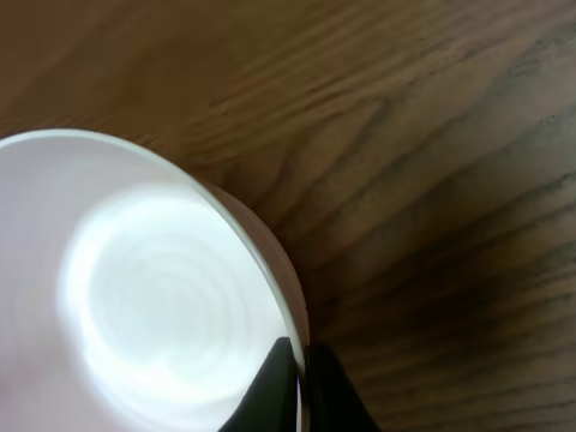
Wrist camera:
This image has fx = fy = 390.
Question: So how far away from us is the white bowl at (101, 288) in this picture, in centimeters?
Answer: 14.7 centimeters

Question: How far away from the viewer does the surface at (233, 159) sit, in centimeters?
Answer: 15.3 centimeters

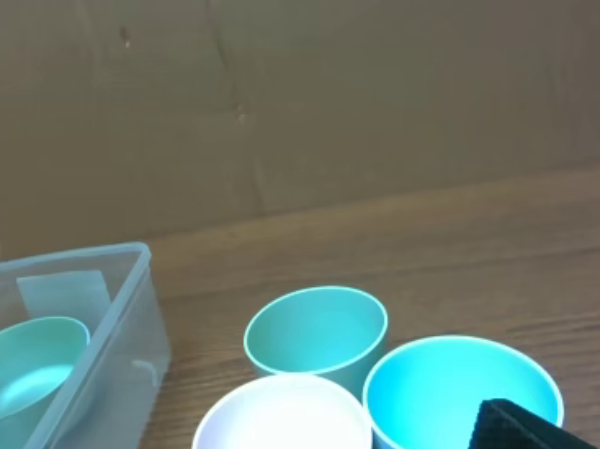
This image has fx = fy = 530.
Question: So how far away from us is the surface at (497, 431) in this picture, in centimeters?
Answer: 9.2 centimeters

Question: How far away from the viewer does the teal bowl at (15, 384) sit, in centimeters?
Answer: 41.0 centimeters

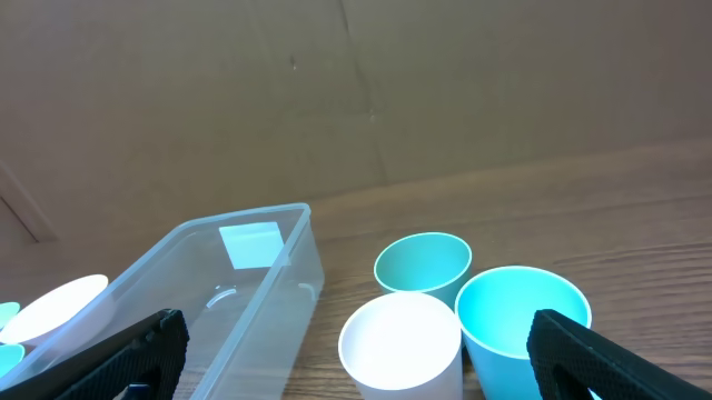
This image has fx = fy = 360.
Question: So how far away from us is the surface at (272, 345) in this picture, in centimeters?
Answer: 29.7 centimeters

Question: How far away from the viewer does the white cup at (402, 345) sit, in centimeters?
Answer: 23.0 centimeters

